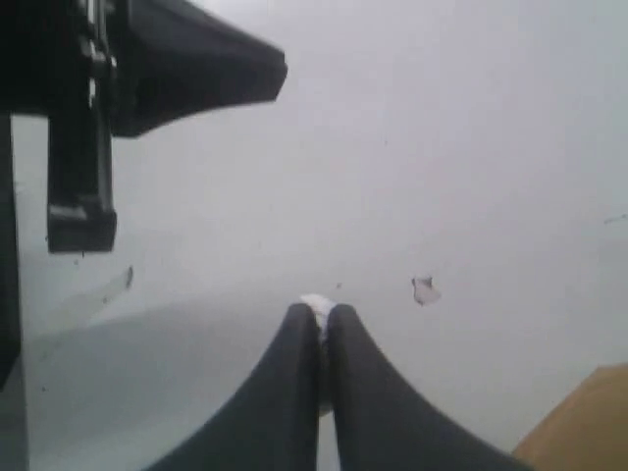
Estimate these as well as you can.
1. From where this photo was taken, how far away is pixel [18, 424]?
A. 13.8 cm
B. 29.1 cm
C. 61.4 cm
B
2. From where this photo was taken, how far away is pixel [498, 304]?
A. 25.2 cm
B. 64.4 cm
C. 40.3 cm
C
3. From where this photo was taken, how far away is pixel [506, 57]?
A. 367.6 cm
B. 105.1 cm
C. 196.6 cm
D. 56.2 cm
D
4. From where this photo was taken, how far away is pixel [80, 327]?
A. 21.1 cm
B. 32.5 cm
B
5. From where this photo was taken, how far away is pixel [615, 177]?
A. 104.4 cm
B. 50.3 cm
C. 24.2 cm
B
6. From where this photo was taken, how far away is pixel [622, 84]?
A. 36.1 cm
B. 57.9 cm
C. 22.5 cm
B
